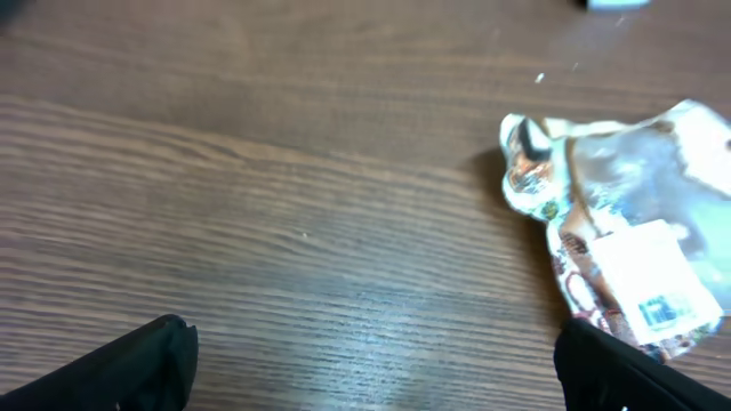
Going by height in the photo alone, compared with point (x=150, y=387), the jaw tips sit higher.
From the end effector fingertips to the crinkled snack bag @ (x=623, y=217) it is 15.8 cm.
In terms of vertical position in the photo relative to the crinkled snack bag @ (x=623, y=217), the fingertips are further down.
